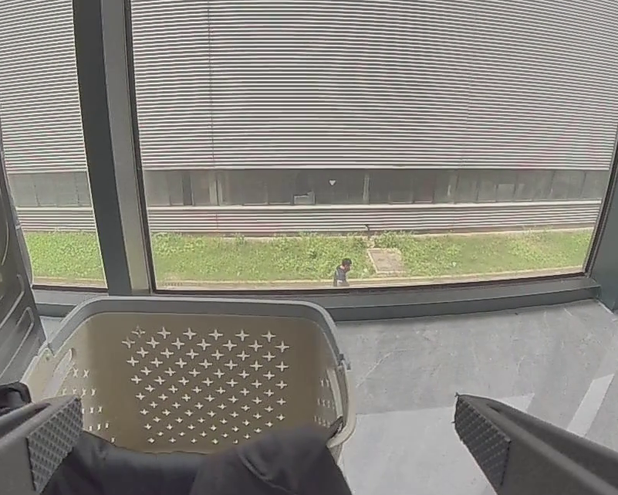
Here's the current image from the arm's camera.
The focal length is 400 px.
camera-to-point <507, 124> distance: 1.017 m
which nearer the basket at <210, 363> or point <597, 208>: the basket at <210, 363>
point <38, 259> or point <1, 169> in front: point <1, 169>
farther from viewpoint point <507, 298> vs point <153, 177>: point <507, 298>
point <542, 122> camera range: 1.027 m
